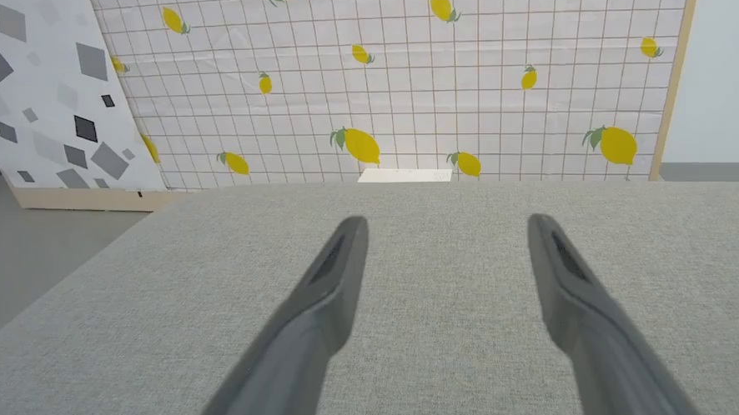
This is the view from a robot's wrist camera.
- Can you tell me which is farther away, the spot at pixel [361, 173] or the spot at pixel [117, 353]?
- The spot at pixel [361, 173]
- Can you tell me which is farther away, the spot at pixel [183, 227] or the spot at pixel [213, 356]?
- The spot at pixel [183, 227]
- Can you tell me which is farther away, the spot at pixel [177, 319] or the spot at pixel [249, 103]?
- The spot at pixel [249, 103]
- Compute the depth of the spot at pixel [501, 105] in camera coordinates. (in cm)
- 86.5 cm
